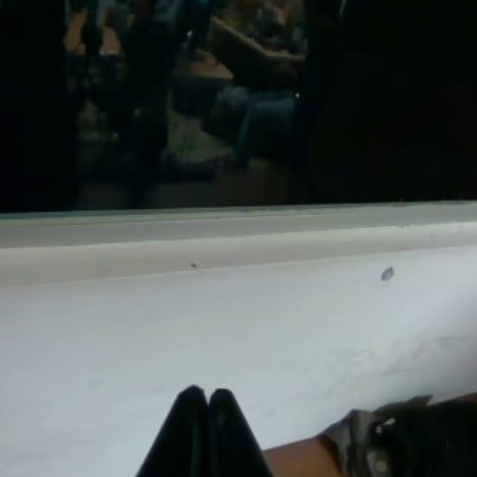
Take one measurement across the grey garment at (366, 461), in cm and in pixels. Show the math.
Physical span ≈ 7.2 cm
Edge pixels: (341, 469), (389, 455)
Apparent span = √((389 − 341)² + (469 − 455)²) = 50 px
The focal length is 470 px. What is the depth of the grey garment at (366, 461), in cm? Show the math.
Depth = focal length × physical span / apparent span = 470 × 7.2 / 50 = 67.7 cm
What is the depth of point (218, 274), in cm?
41.3
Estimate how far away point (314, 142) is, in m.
0.433
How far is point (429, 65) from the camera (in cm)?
42.6
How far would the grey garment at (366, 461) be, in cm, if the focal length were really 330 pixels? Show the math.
Depth = focal length × physical span / apparent span = 330 × 7.2 / 50 = 47.5 cm
